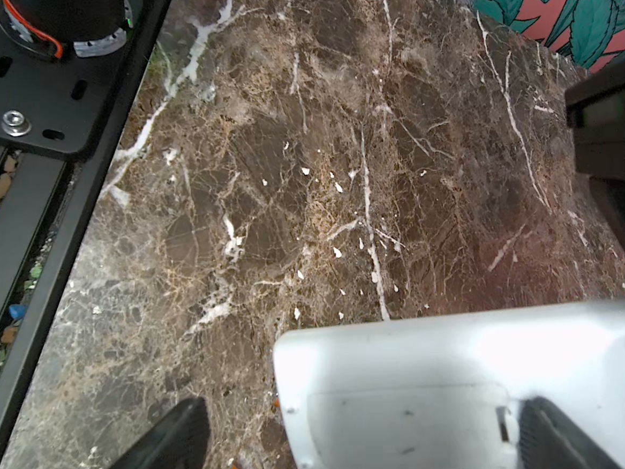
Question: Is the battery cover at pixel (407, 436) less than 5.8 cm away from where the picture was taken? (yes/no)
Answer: No.

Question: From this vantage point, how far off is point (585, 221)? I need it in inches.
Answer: Roughly 16.0 in.

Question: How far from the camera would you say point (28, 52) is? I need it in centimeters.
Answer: Roughly 25.2 cm.

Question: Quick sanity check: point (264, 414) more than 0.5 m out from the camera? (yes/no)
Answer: No.

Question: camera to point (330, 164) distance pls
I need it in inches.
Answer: Roughly 12.3 in.

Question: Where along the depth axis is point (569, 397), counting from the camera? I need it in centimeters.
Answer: Roughly 8.6 cm.

